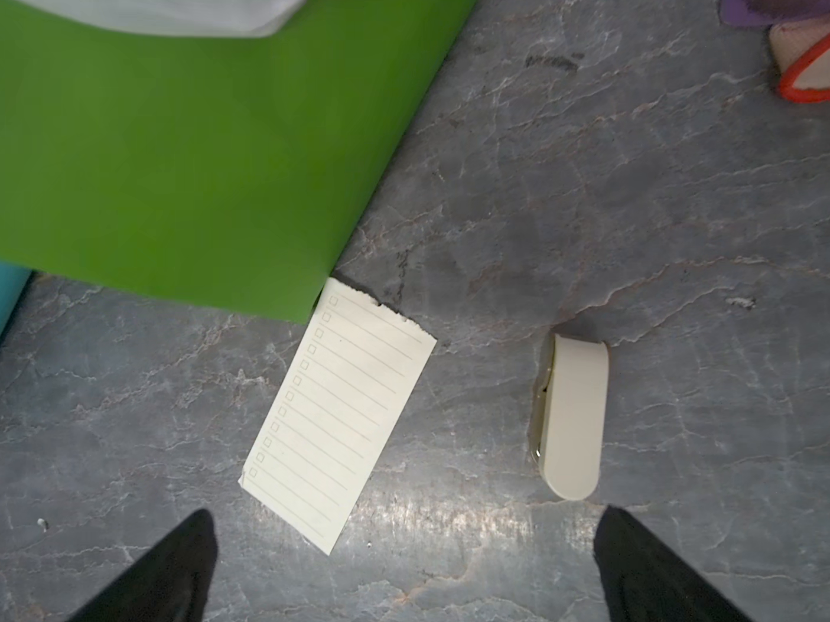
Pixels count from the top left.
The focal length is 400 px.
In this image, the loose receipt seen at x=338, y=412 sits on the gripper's left.
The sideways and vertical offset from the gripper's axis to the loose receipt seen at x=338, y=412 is 4.0cm left and 6.5cm down.
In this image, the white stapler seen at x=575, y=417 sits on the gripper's right.
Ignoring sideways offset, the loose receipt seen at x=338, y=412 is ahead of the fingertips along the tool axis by 11.9cm.
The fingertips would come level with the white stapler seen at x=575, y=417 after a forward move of 7.2cm.
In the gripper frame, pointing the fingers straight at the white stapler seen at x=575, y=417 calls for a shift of 7.2cm right and 2.7cm down.
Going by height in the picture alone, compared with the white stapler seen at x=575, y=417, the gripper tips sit lower.
